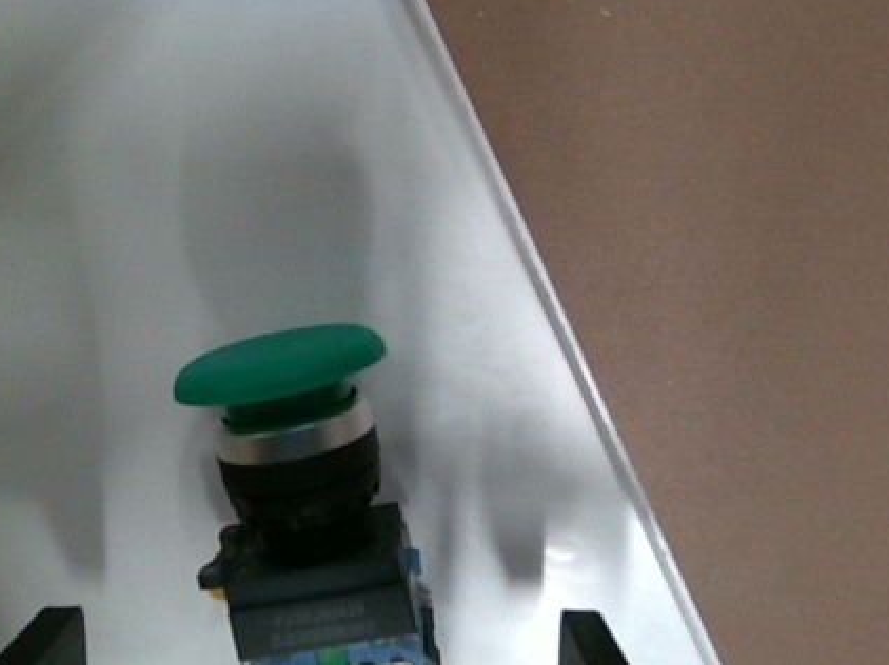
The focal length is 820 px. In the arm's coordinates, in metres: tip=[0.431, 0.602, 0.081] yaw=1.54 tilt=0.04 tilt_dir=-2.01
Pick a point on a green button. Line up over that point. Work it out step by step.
Green button: pixel (308, 522)
Where the gripper would land: (332, 630)
Error right in the image ≈ -0.002 m
Error up in the image ≈ 0.029 m
Image right, in the arm's axes = (cos(yaw), sin(yaw)) = (cos(1.54), sin(1.54)) = (0.031, 1.000)
Image up, in the arm's axes = (-sin(yaw), cos(yaw)) = (-1.000, 0.031)
Move = error right * image right + error up * image up = -0.002 * (0.031, 1.000) + 0.029 * (-1.000, 0.031) = (-0.029, -0.001) m
Target = tip + move = (0.431, 0.602) + (-0.029, -0.001) = (0.402, 0.601) m
Distance to move = sqrt((-0.029)^2 + (-0.001)^2) = 0.029 m
Lined up before moving (within 0.02 m)? 0.029 >= 0.02, so no
